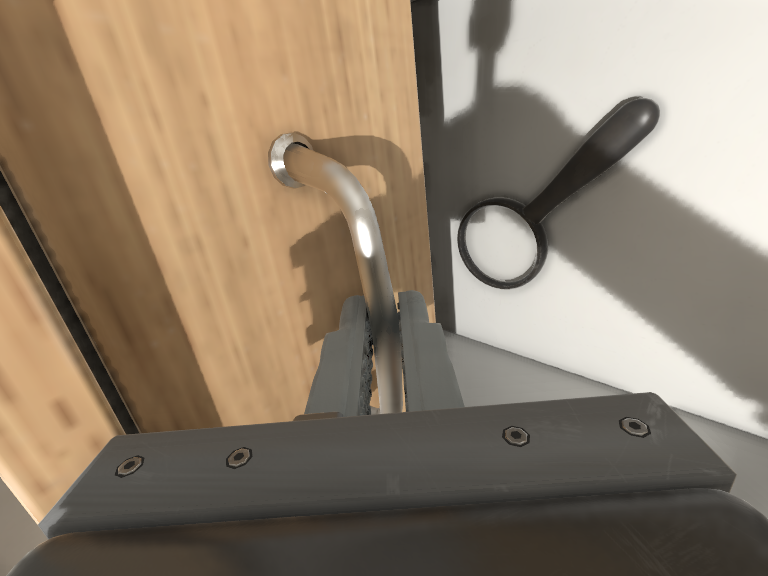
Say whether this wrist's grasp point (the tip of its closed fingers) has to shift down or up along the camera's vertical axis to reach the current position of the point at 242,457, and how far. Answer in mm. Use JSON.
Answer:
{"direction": "down", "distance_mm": 20}

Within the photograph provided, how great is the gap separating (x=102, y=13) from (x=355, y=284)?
0.13 m

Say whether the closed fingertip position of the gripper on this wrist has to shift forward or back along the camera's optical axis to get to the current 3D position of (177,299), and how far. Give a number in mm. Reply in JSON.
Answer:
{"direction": "back", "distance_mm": 35}

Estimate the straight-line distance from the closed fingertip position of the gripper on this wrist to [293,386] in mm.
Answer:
55

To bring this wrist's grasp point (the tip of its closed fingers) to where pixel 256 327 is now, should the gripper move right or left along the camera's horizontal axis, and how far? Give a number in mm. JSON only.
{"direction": "left", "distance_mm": 52}

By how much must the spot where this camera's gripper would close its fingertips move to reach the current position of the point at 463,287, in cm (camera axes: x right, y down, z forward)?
(8.4, -1.2, 23.4)

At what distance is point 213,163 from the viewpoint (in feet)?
0.42

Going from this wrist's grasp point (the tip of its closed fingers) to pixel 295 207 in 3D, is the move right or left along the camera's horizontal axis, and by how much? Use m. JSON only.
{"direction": "left", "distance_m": 0.037}

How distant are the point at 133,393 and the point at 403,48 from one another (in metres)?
0.18

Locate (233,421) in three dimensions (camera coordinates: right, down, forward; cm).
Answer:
(-6.2, 5.5, 15.4)

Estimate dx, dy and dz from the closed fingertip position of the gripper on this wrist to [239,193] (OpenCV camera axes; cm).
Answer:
(-5.3, -4.5, -2.7)

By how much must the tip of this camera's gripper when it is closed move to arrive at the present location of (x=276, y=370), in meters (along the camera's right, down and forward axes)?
(-0.047, 0.025, 0.000)

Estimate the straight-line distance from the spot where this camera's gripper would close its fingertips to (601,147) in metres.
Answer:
0.20

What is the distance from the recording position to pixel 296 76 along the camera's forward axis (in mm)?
143

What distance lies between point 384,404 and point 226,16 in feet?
0.50

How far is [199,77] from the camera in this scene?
12.0 centimetres

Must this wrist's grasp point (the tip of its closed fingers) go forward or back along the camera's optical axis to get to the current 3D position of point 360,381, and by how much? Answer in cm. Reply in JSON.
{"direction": "back", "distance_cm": 5.6}

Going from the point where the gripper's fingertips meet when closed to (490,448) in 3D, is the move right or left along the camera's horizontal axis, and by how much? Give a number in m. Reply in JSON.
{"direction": "right", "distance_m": 0.018}

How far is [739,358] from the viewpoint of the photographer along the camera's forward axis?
9.99 inches

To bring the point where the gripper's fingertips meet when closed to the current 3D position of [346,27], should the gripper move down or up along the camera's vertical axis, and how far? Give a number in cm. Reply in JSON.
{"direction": "up", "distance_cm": 11.8}
